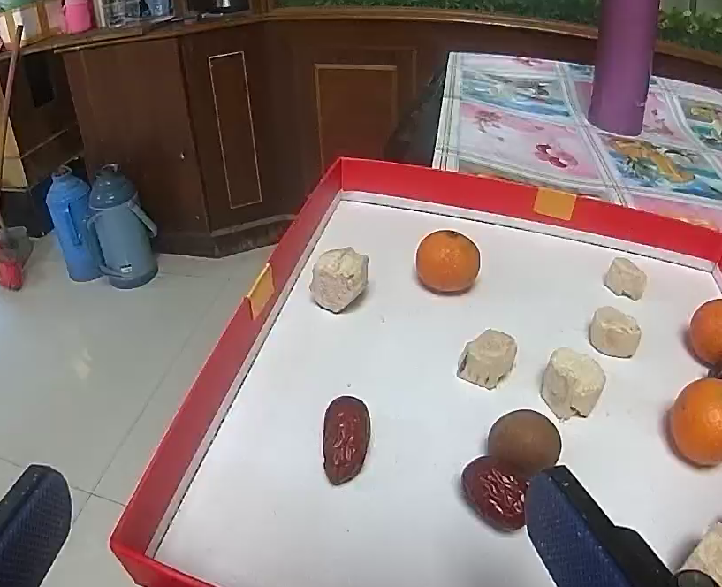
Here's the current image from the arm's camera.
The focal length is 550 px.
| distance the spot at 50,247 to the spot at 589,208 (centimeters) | 196 |
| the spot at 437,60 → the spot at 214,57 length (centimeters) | 60 |
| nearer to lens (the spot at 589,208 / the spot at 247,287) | spot at 589,208 |
